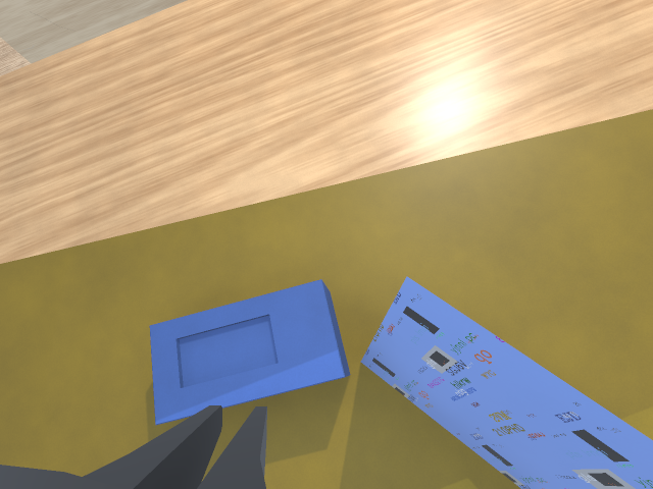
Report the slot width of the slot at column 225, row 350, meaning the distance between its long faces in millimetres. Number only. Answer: 27
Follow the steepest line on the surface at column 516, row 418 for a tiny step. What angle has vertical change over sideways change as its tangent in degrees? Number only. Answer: 71
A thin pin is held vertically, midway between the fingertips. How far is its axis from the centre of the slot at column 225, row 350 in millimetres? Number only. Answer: 45
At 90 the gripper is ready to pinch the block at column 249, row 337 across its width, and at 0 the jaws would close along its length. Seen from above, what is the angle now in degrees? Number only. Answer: 15
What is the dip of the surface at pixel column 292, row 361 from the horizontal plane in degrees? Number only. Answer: 0
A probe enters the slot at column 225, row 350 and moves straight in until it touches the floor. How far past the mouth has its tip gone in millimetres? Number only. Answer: 3
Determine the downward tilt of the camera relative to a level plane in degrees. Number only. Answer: 70
